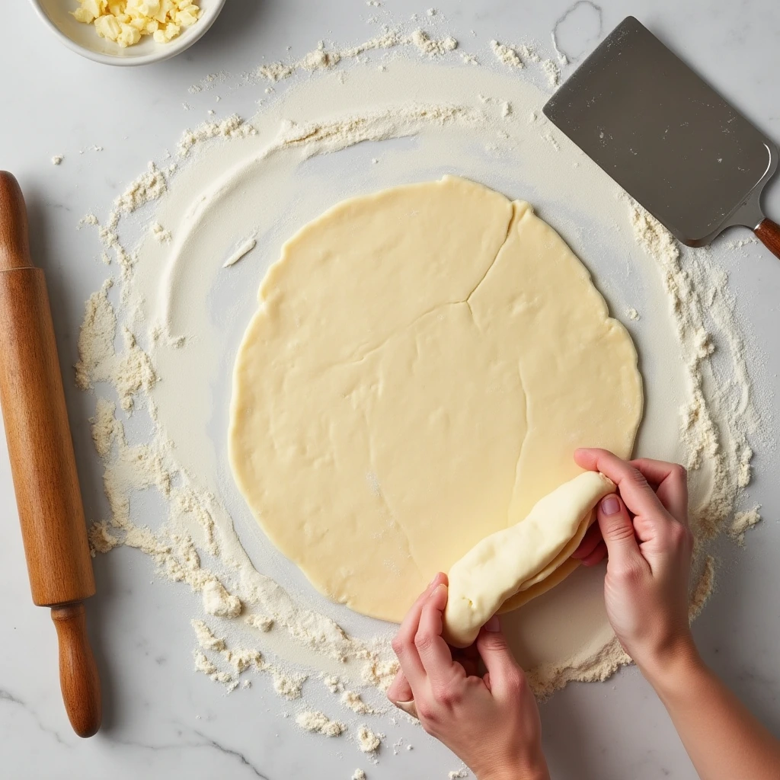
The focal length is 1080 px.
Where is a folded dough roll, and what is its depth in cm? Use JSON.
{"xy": [522, 557], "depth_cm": 73.9}
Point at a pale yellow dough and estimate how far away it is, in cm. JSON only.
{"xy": [420, 385], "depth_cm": 78.7}
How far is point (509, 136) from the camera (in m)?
0.81
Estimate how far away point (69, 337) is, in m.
0.80
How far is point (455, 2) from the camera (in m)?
0.81
